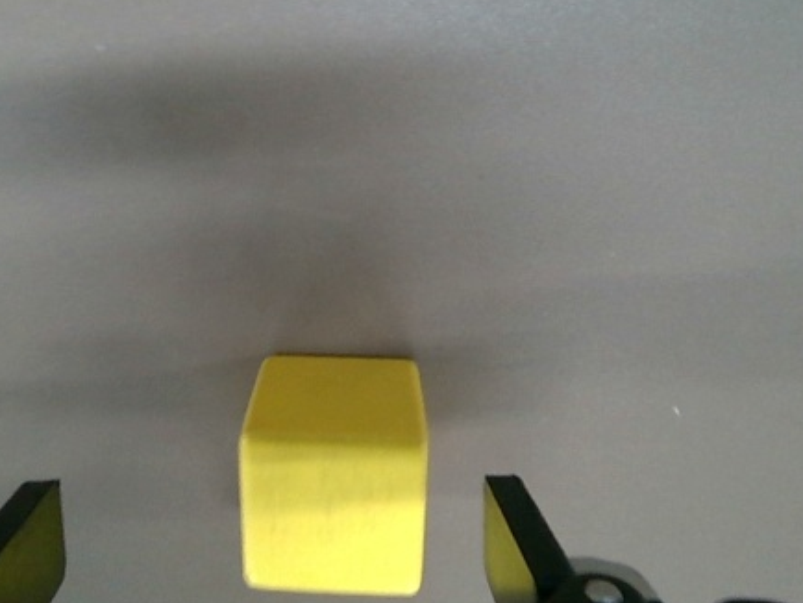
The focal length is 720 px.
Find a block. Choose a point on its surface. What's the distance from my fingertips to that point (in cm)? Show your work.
Where the fingertips would meet: pixel (273, 490), depth ≈ 16.4 cm
Block: pixel (335, 474), depth ≈ 19.0 cm
Ahead = object depth − fingertip depth = 19.0 − 16.4 = 2.6 cm
Right of the fingertips ≈ 1.5 cm
Down from the fingertips ≈ 0.5 cm
Distance = √(ahead² + right² + down²) = √(2.6² + 1.5² + 0.5²) = 3.0 cm
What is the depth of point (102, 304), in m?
0.23
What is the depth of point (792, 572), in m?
0.24
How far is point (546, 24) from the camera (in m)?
0.20
